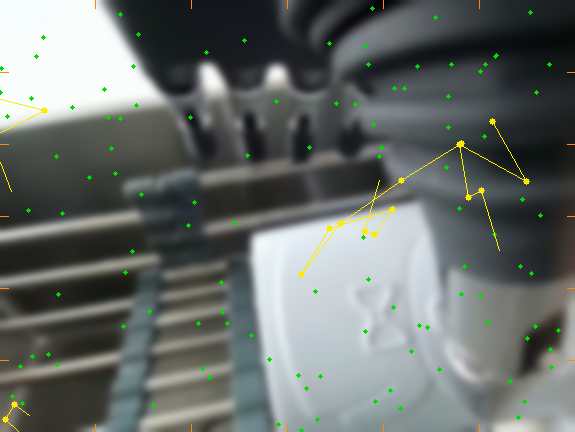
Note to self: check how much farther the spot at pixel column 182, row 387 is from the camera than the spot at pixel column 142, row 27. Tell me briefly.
The gap is 69 mm.

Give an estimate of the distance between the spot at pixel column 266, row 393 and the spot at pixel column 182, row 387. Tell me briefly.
approx 46 mm

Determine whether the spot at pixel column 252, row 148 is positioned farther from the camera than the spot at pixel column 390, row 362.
yes

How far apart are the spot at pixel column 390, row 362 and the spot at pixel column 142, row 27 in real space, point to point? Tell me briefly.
It comes to 102 mm.

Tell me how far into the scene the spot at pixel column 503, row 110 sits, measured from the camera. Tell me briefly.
Around 47 mm.

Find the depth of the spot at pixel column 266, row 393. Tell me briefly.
Looks like 124 mm.

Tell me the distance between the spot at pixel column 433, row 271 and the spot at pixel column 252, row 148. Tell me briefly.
Around 122 mm.

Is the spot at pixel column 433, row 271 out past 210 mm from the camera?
no

